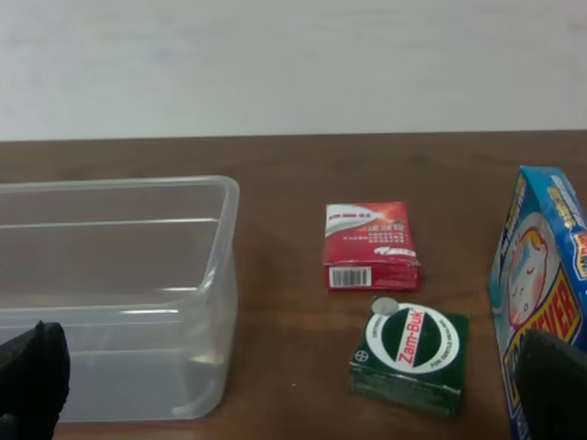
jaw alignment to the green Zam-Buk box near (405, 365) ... Right 6.4 cm and down 12.4 cm.
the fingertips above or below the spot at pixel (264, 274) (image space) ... Below.
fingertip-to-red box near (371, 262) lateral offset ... Right 5.7 cm.
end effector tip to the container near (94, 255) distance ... 30.0 cm.
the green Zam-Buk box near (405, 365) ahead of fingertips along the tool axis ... 12.4 cm.
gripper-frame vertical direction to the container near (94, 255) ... Down.
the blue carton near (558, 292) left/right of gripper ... Right.
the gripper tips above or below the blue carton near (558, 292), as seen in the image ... Below.
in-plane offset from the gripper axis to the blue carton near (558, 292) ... Right 12.9 cm and down 6.2 cm.
